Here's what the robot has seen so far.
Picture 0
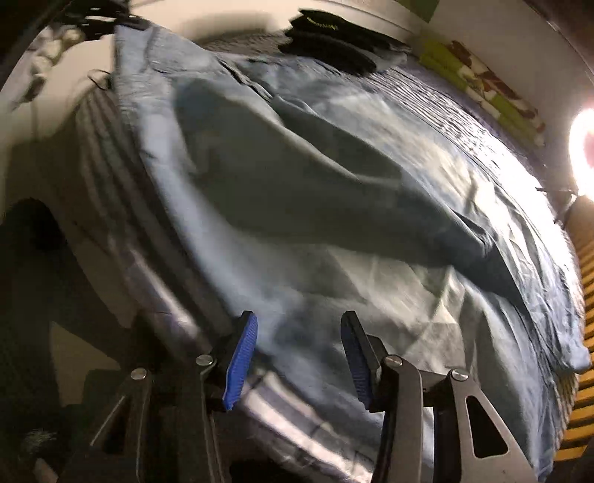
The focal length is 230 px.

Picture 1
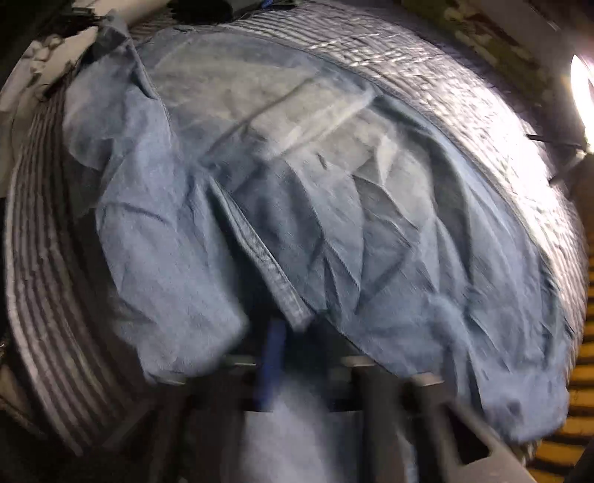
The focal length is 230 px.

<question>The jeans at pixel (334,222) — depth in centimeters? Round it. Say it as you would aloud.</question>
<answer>Thirteen centimetres</answer>
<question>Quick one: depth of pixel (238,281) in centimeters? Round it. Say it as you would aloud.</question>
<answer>Eleven centimetres</answer>
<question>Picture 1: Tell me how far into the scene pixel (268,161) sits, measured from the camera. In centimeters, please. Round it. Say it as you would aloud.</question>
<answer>Thirteen centimetres</answer>
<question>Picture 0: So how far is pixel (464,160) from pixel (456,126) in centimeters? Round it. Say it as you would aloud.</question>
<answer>Sixteen centimetres</answer>
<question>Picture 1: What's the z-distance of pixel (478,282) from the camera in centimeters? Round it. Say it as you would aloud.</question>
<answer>Thirteen centimetres</answer>
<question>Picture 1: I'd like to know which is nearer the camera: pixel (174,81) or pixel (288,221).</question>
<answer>Pixel (288,221)</answer>
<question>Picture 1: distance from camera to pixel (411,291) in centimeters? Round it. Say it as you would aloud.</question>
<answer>Twelve centimetres</answer>
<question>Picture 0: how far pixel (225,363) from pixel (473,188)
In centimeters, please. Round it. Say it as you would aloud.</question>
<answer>Thirty-three centimetres</answer>
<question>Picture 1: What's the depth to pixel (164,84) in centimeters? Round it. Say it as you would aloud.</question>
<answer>Fifteen centimetres</answer>
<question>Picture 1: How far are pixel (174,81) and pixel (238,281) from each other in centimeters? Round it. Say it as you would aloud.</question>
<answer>Twenty-one centimetres</answer>
